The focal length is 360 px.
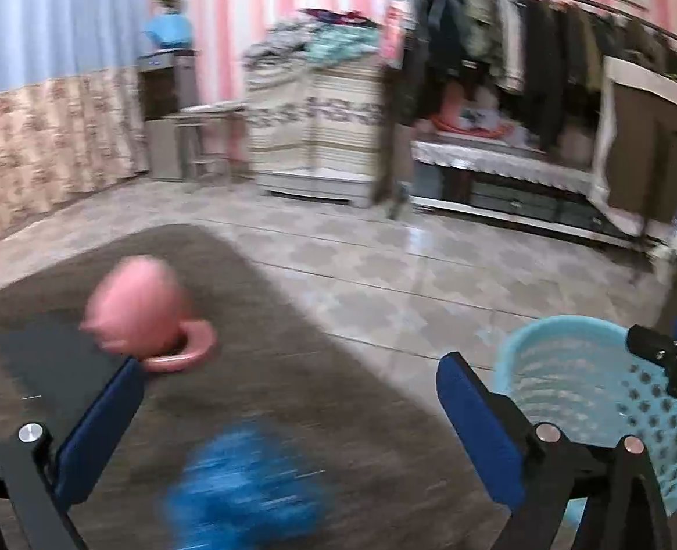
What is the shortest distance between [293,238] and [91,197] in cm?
179.4

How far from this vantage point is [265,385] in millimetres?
250

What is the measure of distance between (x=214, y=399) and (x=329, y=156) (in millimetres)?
1812

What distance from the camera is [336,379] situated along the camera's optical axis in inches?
10.37

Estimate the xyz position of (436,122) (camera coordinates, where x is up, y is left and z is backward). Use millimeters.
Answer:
(906, -619, -1988)

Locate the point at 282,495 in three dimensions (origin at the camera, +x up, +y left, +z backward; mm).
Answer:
(-109, 24, -152)

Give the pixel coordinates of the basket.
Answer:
(597,399)

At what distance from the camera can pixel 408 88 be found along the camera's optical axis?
1520 millimetres

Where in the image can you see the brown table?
[347, 399]

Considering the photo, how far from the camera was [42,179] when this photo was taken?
1771 mm

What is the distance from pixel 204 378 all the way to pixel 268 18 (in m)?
2.556

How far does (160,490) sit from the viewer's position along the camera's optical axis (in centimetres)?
17.1

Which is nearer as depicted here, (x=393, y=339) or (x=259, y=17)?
(x=393, y=339)

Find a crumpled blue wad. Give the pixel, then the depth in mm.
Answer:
(242,516), 140 mm

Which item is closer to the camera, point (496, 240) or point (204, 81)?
point (496, 240)

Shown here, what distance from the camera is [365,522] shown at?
0.165 metres

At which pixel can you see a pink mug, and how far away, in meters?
(140, 309), 0.239 meters

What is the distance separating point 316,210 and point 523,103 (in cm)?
124.4

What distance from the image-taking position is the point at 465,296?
4.186 ft

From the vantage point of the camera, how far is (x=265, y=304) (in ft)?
1.103

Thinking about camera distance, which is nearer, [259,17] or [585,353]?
[585,353]
